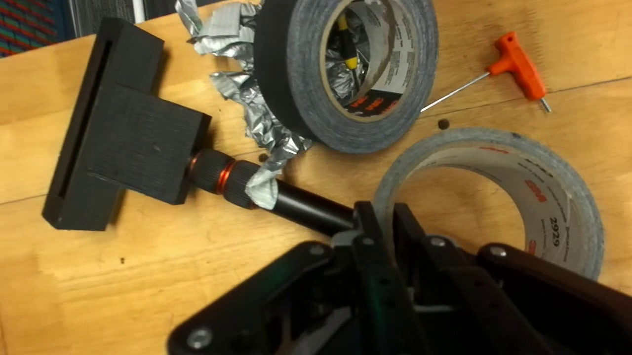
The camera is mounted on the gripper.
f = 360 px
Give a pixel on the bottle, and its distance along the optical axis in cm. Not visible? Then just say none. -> none
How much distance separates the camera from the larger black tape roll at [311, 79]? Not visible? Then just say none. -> 21.5 cm
